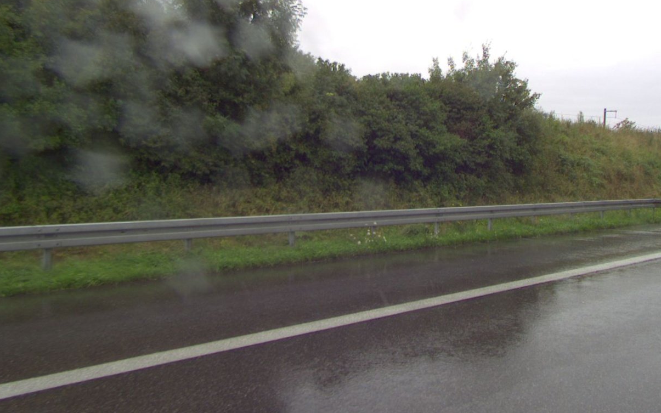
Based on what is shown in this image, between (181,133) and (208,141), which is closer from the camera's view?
(181,133)

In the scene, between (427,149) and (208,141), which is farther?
(427,149)

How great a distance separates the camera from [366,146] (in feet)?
50.3

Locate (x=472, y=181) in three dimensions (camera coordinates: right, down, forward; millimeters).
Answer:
(4783, -817, 18033)

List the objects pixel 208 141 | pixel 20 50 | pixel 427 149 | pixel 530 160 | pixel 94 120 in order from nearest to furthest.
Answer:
pixel 20 50 → pixel 94 120 → pixel 208 141 → pixel 427 149 → pixel 530 160

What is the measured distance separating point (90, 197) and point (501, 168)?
13.4m

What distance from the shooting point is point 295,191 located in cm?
1441

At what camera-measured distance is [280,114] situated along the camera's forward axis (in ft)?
46.4

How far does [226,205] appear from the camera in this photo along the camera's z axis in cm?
1318

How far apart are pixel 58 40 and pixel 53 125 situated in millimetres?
1955

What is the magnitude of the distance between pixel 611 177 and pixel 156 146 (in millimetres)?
22320

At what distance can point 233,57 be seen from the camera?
12639mm

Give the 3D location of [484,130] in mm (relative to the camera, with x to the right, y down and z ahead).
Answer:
(5537, -2616, 19098)

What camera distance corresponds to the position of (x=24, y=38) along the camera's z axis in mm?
10955

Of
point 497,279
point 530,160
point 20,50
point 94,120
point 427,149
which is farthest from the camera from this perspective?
point 530,160

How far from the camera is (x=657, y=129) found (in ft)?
126

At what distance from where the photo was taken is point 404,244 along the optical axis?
442 inches

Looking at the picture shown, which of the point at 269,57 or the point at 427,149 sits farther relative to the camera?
the point at 427,149

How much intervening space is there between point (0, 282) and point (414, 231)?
26.0ft

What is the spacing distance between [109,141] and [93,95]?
1.30 meters

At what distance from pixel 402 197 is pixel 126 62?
27.6ft

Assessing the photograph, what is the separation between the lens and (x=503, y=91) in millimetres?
20489

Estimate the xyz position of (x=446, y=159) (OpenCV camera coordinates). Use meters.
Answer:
(3.80, -1.46, 17.49)
